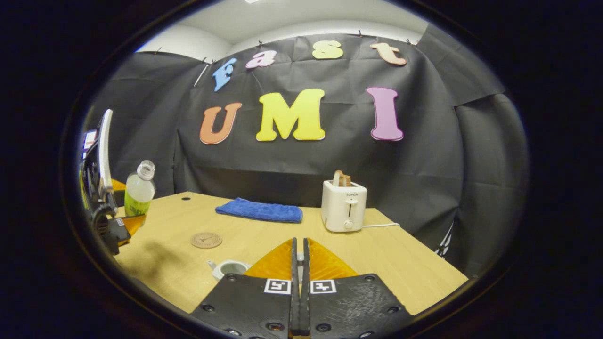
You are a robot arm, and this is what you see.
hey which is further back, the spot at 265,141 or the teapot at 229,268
spot at 265,141
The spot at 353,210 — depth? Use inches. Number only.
16.9
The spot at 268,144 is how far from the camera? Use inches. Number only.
28.4
